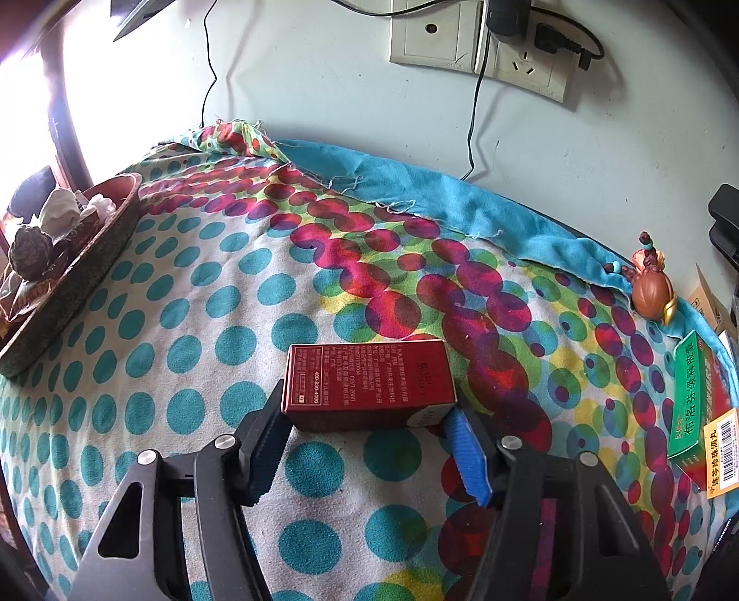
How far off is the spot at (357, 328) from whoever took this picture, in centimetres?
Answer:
14.8 centimetres from the camera.
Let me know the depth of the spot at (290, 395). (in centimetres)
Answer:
Somewhere near 9.3 centimetres.
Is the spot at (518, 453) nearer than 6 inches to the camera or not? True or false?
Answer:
true
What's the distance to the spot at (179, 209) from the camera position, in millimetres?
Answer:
228 millimetres or so.
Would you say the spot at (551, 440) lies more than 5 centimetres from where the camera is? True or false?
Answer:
true
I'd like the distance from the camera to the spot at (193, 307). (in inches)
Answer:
Roughly 6.1 inches.
